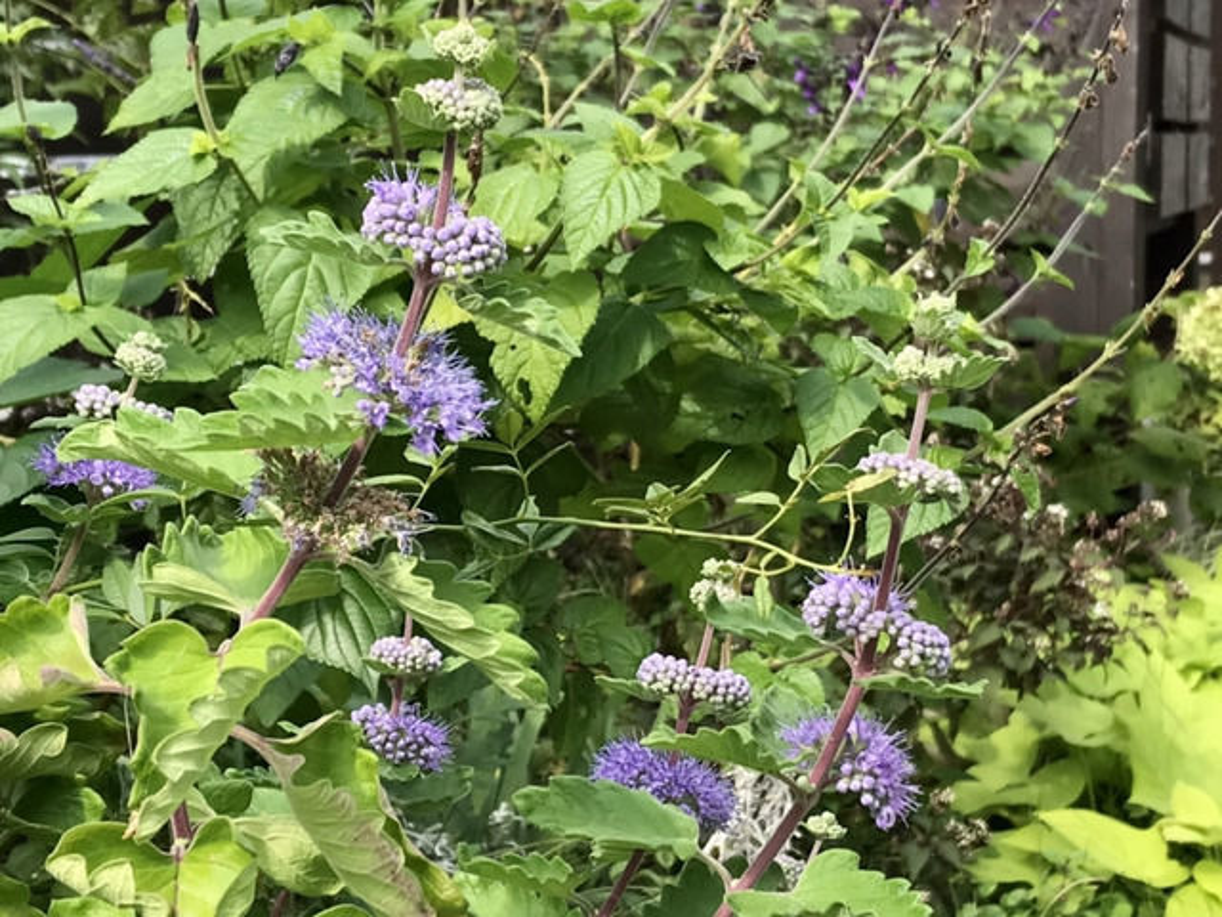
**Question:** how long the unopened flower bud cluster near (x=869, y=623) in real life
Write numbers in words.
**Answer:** four centimetres

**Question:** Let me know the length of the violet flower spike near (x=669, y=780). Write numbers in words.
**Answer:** four centimetres

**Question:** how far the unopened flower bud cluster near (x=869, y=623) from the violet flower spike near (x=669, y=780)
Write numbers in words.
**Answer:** eight centimetres

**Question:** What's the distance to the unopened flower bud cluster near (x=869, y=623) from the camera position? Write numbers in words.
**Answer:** fifty-one centimetres

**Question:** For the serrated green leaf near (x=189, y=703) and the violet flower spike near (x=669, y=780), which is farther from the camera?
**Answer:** the violet flower spike

